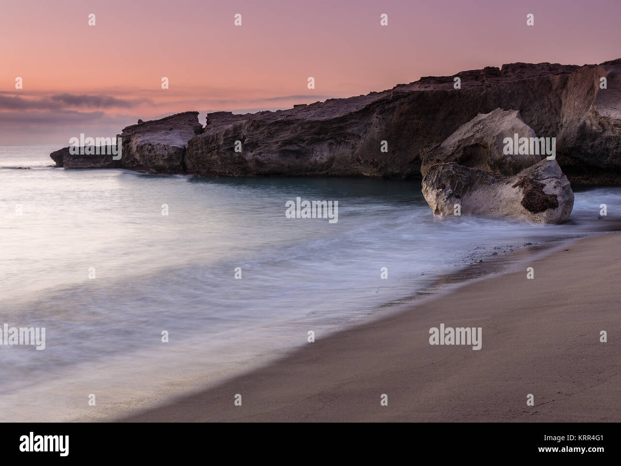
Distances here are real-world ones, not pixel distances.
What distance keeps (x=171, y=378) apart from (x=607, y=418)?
2.93 meters

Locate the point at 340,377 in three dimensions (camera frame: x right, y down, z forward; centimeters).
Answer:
(20, 97, 354)

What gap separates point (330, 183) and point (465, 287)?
2284cm

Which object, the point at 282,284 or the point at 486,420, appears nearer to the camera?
the point at 486,420

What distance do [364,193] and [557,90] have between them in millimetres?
9601

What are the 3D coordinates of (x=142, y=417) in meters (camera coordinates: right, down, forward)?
(-1.04, 1.14, 3.25)

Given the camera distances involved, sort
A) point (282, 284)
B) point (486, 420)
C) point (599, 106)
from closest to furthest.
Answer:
point (486, 420) → point (282, 284) → point (599, 106)

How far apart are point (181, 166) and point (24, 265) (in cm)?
3172

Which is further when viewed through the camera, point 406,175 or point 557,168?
point 406,175

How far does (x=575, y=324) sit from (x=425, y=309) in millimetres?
1694

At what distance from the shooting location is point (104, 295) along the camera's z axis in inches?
278

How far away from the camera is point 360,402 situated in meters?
3.03

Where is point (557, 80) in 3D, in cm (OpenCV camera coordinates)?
(1076, -662, 2283)

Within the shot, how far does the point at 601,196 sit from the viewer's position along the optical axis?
17.1 metres

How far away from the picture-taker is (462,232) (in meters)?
11.3

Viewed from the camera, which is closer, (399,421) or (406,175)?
(399,421)

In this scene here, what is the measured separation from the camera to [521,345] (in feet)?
12.0

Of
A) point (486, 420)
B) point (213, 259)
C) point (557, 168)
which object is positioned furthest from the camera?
point (557, 168)

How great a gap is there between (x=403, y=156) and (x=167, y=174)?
19.6 m

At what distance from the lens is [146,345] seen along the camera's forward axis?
5.03 meters

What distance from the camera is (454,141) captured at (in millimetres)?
20346

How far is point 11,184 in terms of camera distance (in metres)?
32.3
